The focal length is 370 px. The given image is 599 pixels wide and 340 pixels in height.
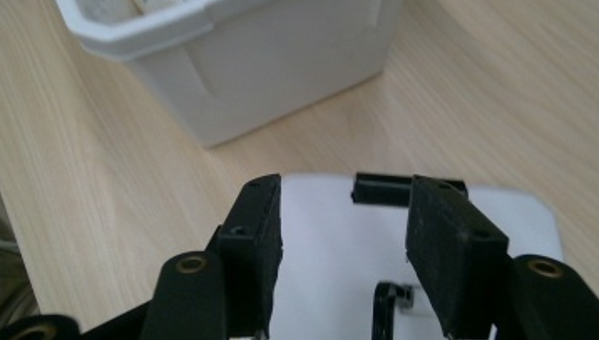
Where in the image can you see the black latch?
[407,186]

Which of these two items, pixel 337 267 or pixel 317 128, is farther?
pixel 317 128

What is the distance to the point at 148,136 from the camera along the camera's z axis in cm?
27.8

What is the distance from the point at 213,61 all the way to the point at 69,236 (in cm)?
17.0

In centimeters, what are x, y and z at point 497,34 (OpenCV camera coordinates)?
(15.9, -10.9, 28.8)

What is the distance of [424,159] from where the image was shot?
25.6cm

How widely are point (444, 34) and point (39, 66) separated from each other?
33.4 cm

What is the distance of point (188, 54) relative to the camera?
0.17m

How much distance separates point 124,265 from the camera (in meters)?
0.24

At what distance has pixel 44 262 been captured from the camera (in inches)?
9.79

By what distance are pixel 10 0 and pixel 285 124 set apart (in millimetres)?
283

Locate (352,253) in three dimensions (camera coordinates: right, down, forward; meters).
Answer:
(0.031, 0.049, 0.213)

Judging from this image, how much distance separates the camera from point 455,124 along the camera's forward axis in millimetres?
264

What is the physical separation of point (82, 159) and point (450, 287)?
11.02 inches

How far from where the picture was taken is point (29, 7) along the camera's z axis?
0.33m

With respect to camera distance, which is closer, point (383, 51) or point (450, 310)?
point (450, 310)

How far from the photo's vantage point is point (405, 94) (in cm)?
27.5

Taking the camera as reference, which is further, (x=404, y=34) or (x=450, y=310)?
(x=404, y=34)
